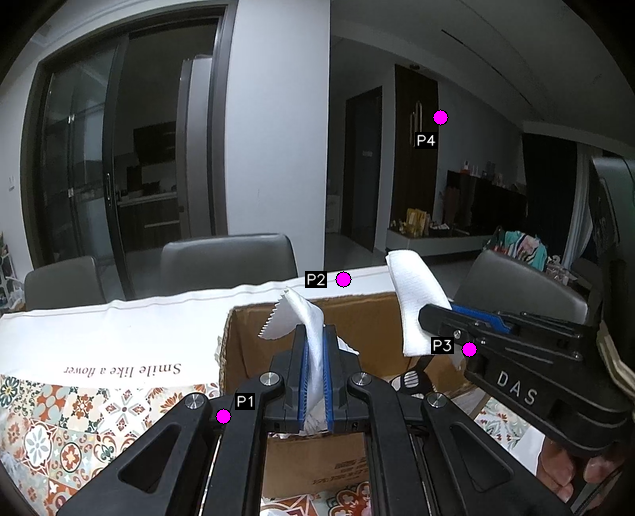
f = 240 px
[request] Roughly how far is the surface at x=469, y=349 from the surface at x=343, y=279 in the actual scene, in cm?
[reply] 54.6 cm
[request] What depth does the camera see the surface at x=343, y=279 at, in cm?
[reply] 63.5 cm
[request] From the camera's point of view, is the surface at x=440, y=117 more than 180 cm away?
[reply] yes
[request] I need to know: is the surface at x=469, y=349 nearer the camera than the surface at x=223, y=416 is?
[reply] no
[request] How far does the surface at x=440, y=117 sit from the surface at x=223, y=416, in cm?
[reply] 324.0 cm
